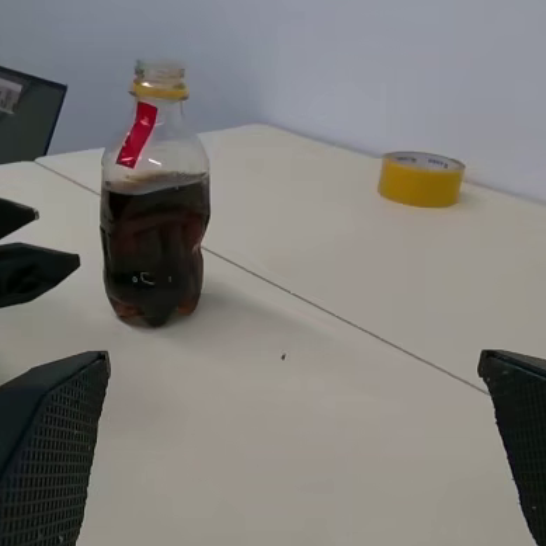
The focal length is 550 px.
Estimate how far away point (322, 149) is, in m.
0.783
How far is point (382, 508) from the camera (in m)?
0.238
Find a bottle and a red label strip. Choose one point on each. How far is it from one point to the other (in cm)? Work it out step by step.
Bottle: pixel (153, 216), depth ≈ 31.8 cm
Red label strip: pixel (141, 129), depth ≈ 30.6 cm
Offset in the image plane ≈ 4.7 cm
Depth offset = 31.8 - 30.6 = 1.2 cm
Distance = √(offset in the image plane² + depth offset²) = √(4.7² + 1.2²) = 4.9 cm
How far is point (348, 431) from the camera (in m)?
0.278
